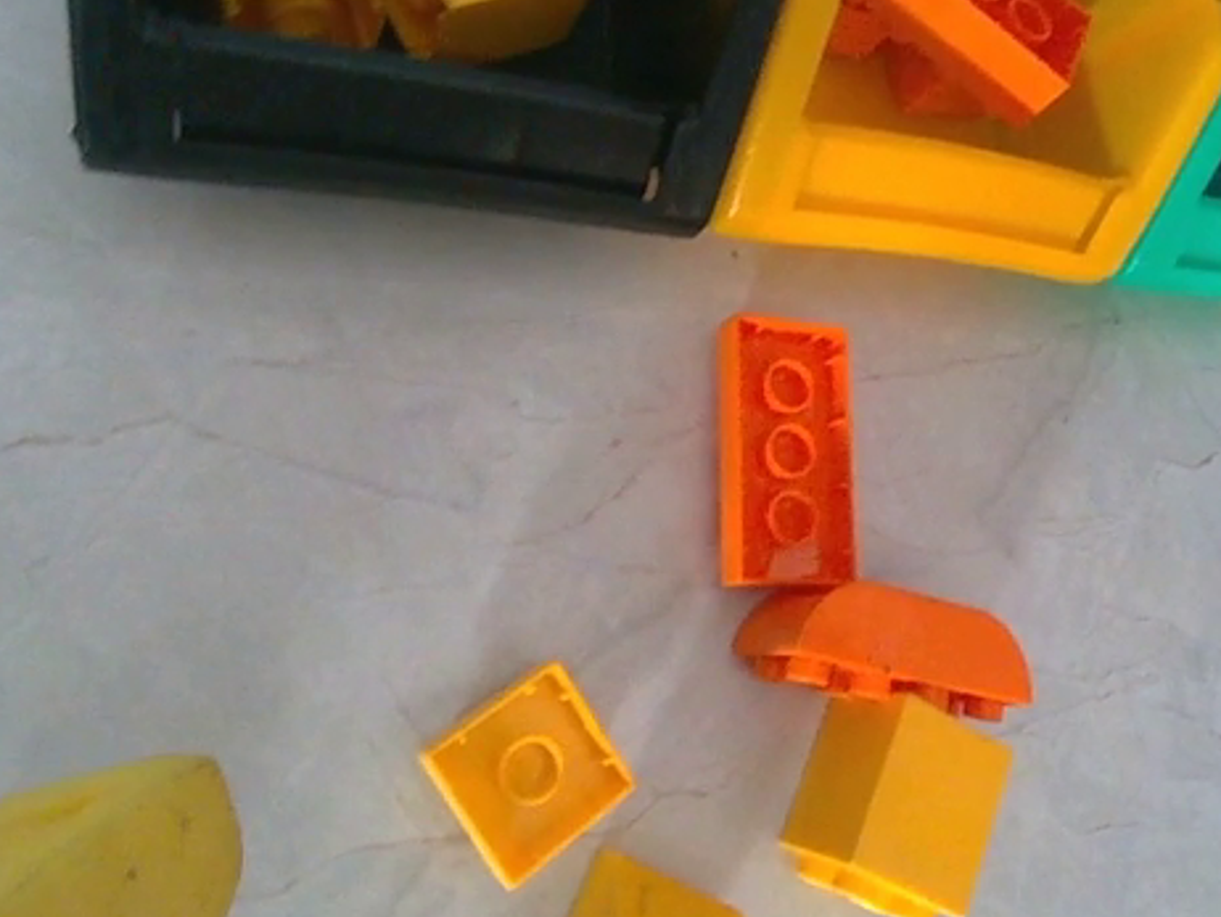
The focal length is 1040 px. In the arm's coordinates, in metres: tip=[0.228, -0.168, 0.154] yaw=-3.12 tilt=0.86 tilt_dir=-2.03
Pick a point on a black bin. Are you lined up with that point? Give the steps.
Black bin: pixel (392, 136)
Where the gripper would land if it went straight down: (439, 761)
Error right in the picture ≈ -0.024 m
Error up in the picture ≈ 0.115 m
Picture right, in the arm's axes = (cos(yaw), sin(yaw)) = (cos(-3.12), sin(-3.12)) = (-1.000, -0.022)
Picture up, in the arm's axes = (-sin(yaw), cos(yaw)) = (0.022, -1.000)
Move = error right * picture right + error up * picture up = -0.024 * (-1.000, -0.022) + 0.115 * (0.022, -1.000) = (0.027, -0.114) m
Goal = tip + move = (0.228, -0.168) + (0.027, -0.114) = (0.255, -0.282) m
Distance to move = sqrt(0.027^2 + (-0.114)^2) = 0.117 m
Lined up (within 0.02 m)? 0.117 >= 0.02, so no
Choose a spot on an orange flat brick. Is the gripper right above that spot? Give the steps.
Orange flat brick: pixel (786, 447)
Where the gripper would land if it went straight down: (439, 761)
Error right in the picture ≈ 0.077 m
Error up in the picture ≈ 0.071 m
Picture right, in the arm's axes = (cos(yaw), sin(yaw)) = (cos(-3.12), sin(-3.12)) = (-1.000, -0.022)
Picture up, in the arm's axes = (-sin(yaw), cos(yaw)) = (0.022, -1.000)
Move = error right * picture right + error up * picture up = 0.077 * (-1.000, -0.022) + 0.071 * (0.022, -1.000) = (-0.075, -0.073) m
Goal = tip + move = (0.228, -0.168) + (-0.075, -0.073) = (0.153, -0.241) m
Distance to move = sqrt((-0.075)^2 + (-0.073)^2) = 0.105 m
Lined up (within 0.02 m)? 0.105 >= 0.02, so no
